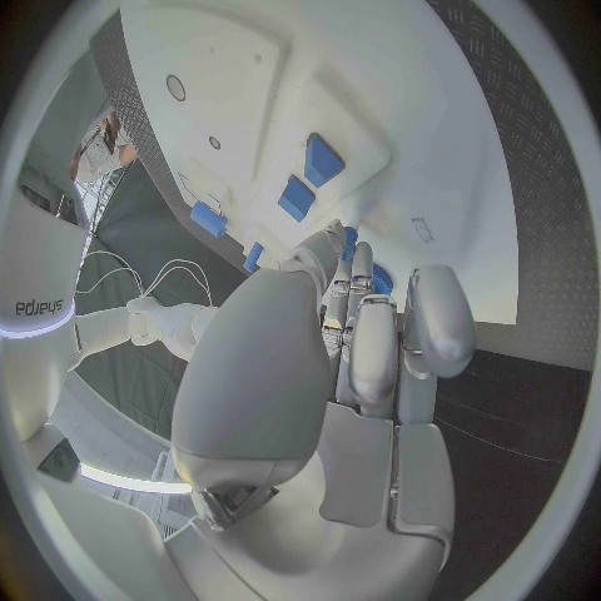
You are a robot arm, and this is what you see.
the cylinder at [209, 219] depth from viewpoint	9.7 inches.
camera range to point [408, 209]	3.6 inches.
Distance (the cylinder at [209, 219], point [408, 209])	11.1 inches.
